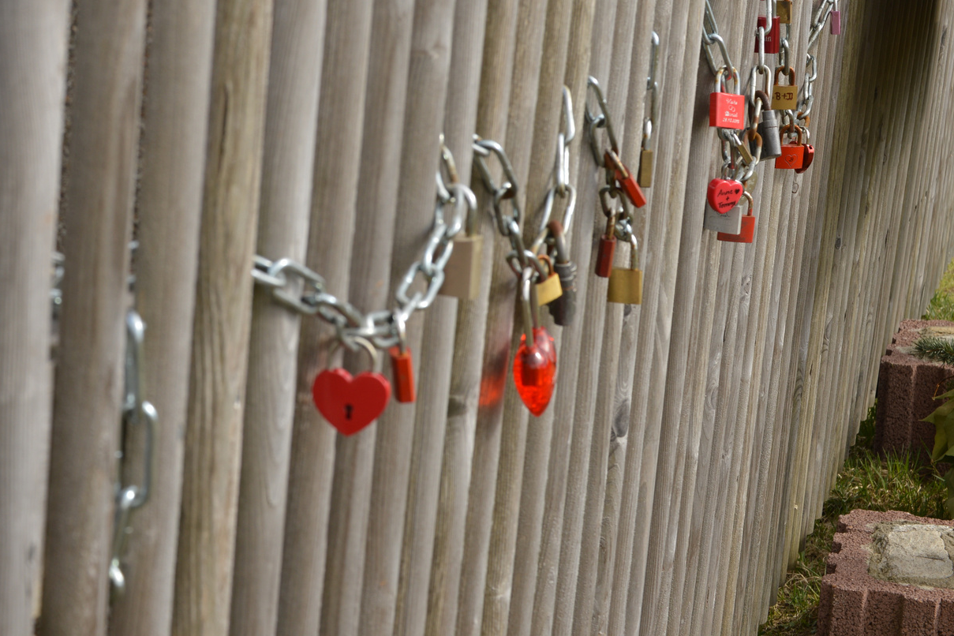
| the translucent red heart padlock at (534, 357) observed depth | 131 centimeters. |
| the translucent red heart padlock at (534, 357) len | 10 centimeters. |
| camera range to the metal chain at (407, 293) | 120 centimeters. |
